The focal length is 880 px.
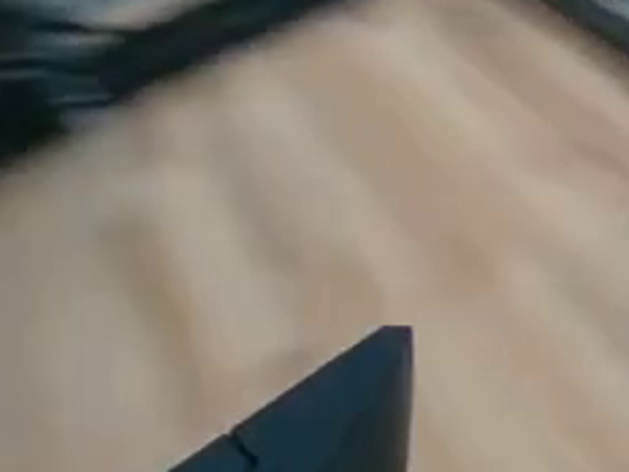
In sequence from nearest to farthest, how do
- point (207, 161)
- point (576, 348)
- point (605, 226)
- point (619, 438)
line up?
1. point (619, 438)
2. point (576, 348)
3. point (605, 226)
4. point (207, 161)

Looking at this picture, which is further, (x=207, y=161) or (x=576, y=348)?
(x=207, y=161)

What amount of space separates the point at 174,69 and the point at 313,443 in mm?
636

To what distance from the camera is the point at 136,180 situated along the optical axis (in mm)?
597

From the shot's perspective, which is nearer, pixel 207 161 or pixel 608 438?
pixel 608 438

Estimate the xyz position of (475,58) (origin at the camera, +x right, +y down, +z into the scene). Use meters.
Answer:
(0.108, -0.118, 0.575)

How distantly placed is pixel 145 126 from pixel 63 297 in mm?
157

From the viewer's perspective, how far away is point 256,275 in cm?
49.3

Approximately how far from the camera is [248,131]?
1.957ft

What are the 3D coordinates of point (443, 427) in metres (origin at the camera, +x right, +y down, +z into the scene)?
(0.056, 0.083, 0.379)

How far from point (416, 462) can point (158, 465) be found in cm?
12.2

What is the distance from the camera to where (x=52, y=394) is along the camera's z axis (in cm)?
47.8

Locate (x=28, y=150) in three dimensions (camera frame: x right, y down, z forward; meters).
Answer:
(-0.194, -0.060, 0.666)

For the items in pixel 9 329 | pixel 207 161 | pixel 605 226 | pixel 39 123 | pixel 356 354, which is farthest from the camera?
pixel 39 123

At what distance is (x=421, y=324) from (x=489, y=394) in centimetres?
5.7

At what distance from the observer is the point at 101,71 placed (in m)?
0.68

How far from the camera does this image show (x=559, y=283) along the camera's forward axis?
412 mm

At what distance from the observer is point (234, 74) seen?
2.160ft

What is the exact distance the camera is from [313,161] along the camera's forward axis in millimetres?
551

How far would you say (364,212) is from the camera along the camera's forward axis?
49.8cm

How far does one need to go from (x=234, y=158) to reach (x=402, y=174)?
12.1 cm

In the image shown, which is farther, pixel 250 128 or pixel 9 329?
pixel 250 128

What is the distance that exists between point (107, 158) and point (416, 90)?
0.21m
